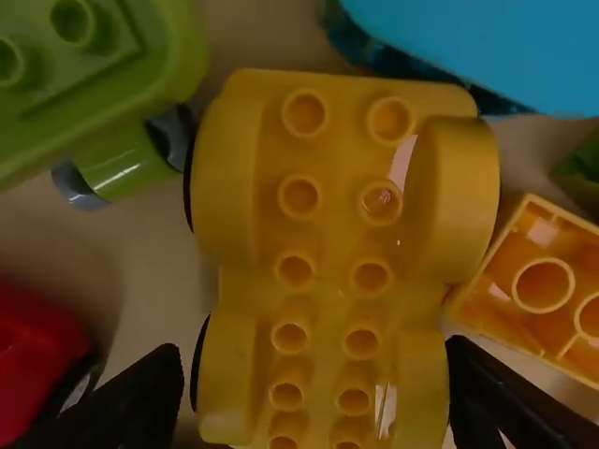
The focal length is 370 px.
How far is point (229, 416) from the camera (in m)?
0.076
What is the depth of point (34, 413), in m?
0.091
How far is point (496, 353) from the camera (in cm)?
11.0
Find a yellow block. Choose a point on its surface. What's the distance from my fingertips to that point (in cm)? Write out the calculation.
Where the fingertips would meet: pixel (309, 360), depth ≈ 9.5 cm
Yellow block: pixel (325, 345), depth ≈ 8.0 cm
Ahead = object depth - fingertip depth = 8.0 - 9.5 = -1.5 cm
Right of the fingertips ≈ 0.3 cm
Down from the fingertips ≈ -0.9 cm
Distance = √(ahead² + right² + down²) = √((-1.5)² + 0.3² + (-0.9)²) = 1.8 cm
